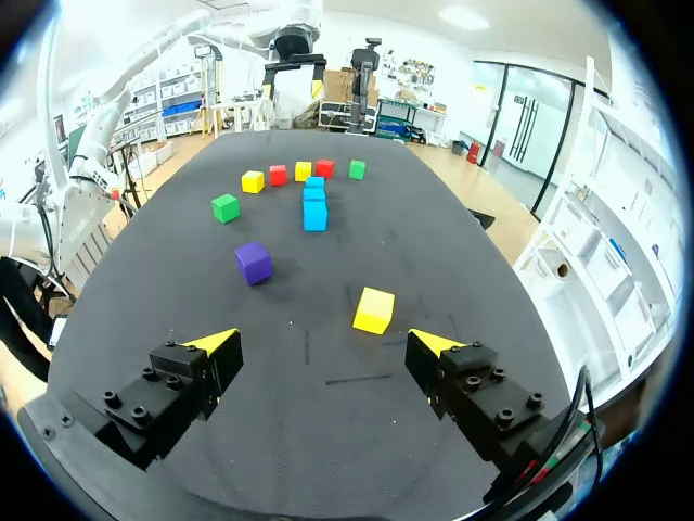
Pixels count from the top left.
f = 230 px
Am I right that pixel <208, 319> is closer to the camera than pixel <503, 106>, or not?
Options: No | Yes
Yes
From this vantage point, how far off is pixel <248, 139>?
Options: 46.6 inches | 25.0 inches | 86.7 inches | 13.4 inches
25.0 inches
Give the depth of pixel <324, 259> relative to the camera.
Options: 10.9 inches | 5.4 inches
10.9 inches
